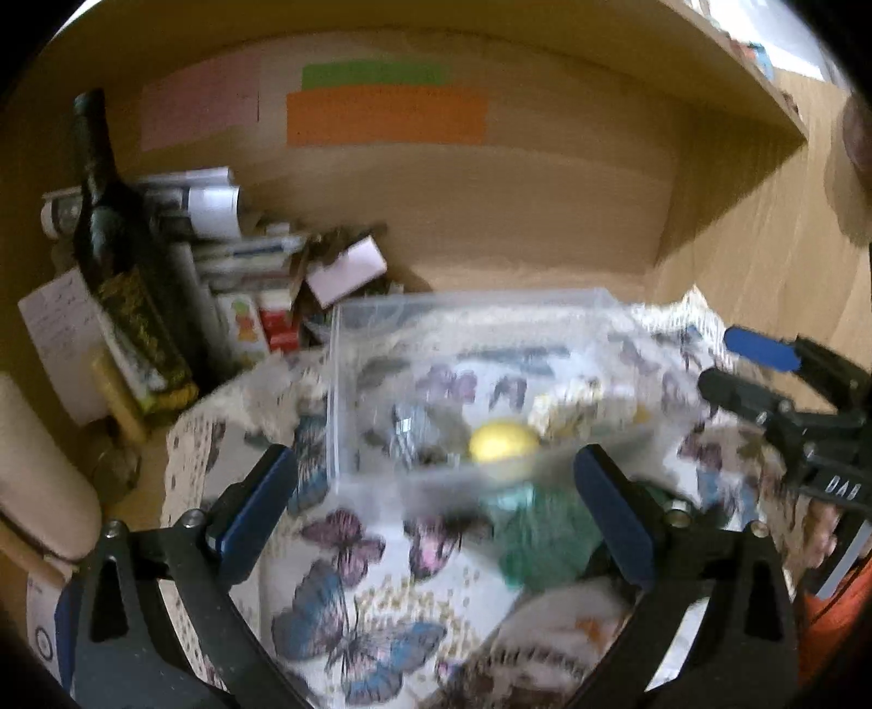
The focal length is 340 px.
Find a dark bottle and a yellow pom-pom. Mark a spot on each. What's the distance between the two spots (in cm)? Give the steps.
Dark bottle: at (158, 328), depth ≈ 16.1 cm
Yellow pom-pom: at (497, 439), depth ≈ 19.1 cm
Difference across the image ≈ 22.5 cm
Depth difference = 19.1 − 16.1 = 3.0 cm
Total distance = √(difference across the image² + depth difference²) = √(22.5² + 3.0²) = 22.7 cm
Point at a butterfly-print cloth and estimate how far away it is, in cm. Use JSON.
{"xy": [388, 614], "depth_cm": 14.0}
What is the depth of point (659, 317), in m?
0.384
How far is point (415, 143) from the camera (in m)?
0.288
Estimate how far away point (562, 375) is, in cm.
30.4
